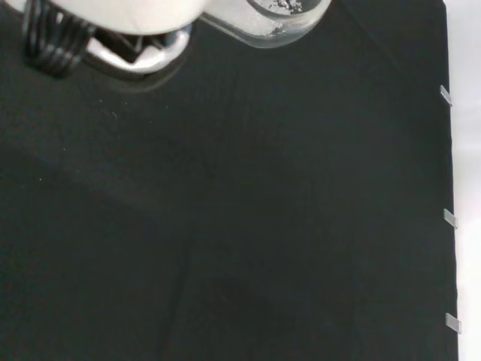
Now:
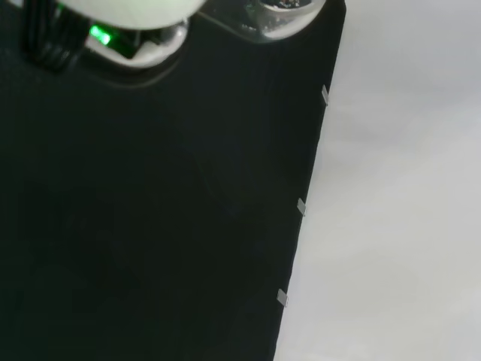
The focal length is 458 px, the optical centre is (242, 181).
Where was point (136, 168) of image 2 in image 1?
[253, 198]
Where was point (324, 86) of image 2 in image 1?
[442, 87]
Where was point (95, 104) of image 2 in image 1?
[202, 144]
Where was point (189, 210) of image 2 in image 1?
[317, 235]
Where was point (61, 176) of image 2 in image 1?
[183, 215]
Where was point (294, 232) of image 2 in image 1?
[449, 246]
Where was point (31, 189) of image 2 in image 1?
[158, 231]
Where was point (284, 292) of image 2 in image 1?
[454, 316]
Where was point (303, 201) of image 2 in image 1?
[450, 212]
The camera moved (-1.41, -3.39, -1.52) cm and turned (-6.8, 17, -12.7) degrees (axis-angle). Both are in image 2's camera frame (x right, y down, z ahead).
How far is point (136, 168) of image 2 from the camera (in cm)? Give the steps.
Match in image 1: (253, 198)
Lens distortion: small
Corrected for the turn = (253, 198) rotated by (6.8, -17, 12.7) degrees = (117, 130)
Parallax in y = 130 - 168 = -38 px
Pixels from centre = 130 - 181 = -51 px
Depth = (focal length · move down - pixels from centre · move ahead) / parallax = (458 · (-3.39) - (-51) · (-1.52)) / (-38) = (-1552.62 - 77.52) / (-38) = -1630.14 / (-38) = 42.9 cm
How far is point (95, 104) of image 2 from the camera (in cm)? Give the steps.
Match in image 1: (202, 144)
Lens distortion: small
Corrected for the turn = (202, 144) rotated by (6.8, -17, 12.7) degrees = (73, 59)
Parallax in y = 59 - 104 = -45 px
Pixels from centre = 59 - 181 = -122 px
Depth = (focal length · move down - pixels from centre · move ahead) / parallax = (458 · (-3.39) - (-122) · (-1.52)) / (-45) = (-1552.62 - 185.44) / (-45) = -1738.06 / (-45) = 38.6 cm
